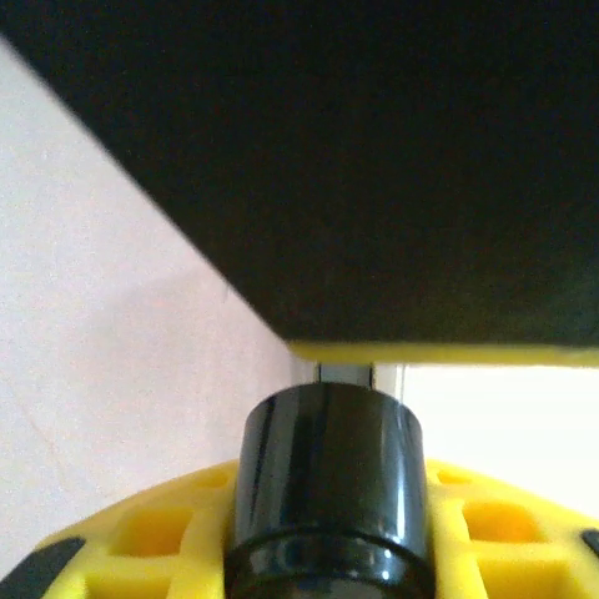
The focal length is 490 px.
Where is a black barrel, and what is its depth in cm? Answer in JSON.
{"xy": [331, 523], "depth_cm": 5.4}
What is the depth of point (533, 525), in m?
0.07
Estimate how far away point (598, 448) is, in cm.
15.6
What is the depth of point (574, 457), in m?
0.16
